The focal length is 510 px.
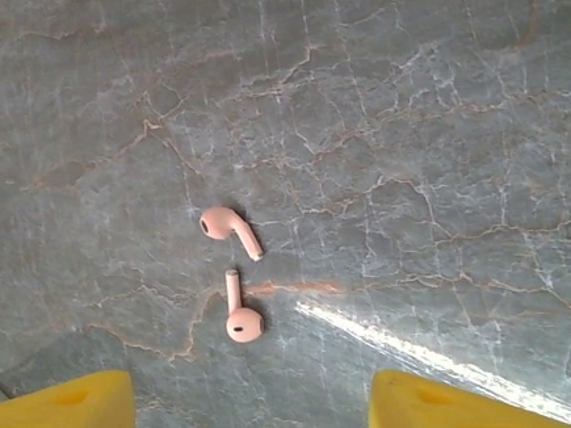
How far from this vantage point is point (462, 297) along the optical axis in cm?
18.2

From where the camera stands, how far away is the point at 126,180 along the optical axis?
0.931ft

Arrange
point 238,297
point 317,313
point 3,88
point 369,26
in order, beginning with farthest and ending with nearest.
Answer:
point 3,88, point 238,297, point 317,313, point 369,26

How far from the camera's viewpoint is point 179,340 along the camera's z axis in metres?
0.274

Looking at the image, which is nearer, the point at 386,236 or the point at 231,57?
the point at 386,236

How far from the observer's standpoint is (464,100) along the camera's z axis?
6.80 inches

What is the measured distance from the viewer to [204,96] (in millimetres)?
240

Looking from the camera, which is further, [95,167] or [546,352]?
[95,167]

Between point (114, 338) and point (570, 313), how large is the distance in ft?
0.810

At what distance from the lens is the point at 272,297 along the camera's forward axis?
0.233 metres

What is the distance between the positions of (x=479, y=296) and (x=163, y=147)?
166 millimetres

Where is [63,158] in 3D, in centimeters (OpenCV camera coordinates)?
(-14.3, -3.6, 31.9)

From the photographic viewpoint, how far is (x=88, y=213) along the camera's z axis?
1.019 feet

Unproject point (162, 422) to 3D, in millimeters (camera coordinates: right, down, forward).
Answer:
(-71, 120, 294)

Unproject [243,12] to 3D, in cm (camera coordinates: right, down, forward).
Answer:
(-1.8, -8.8, 22.0)

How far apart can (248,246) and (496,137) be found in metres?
0.111

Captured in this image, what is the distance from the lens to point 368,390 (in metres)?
0.210

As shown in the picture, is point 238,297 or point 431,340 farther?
point 238,297

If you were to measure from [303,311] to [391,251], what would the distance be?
51 mm

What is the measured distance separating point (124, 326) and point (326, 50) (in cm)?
20.1

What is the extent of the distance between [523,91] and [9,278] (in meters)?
0.377

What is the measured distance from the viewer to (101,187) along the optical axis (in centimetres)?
29.9

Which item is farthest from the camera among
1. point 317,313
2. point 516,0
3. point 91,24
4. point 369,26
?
point 91,24
